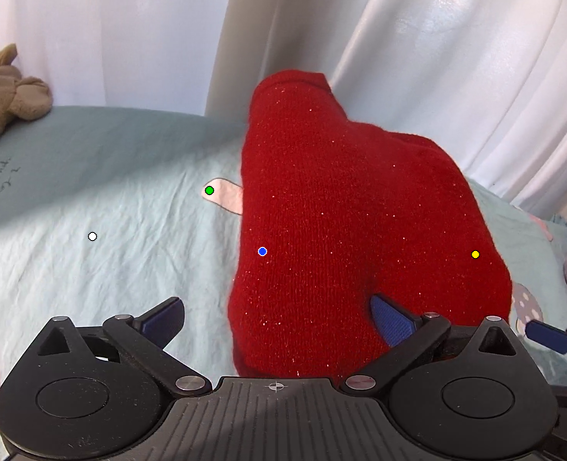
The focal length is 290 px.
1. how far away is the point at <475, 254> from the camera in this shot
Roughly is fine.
170 millimeters
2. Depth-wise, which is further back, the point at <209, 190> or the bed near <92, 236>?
The point at <209, 190>
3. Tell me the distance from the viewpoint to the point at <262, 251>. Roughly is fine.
158 millimeters
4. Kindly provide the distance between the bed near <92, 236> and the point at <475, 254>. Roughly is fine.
301 millimeters
